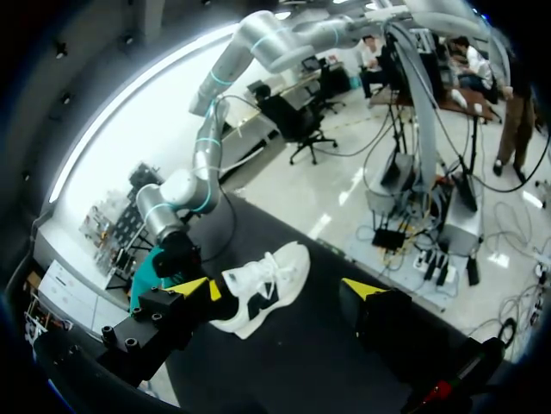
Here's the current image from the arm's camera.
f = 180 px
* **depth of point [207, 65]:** 229.8 cm
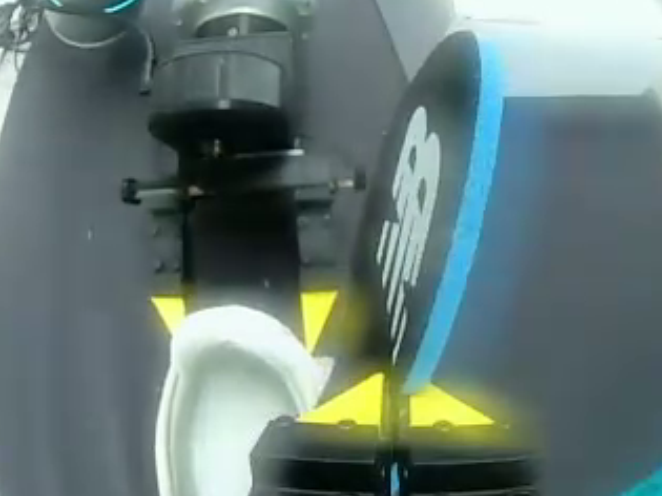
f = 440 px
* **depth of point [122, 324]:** 27.4 cm
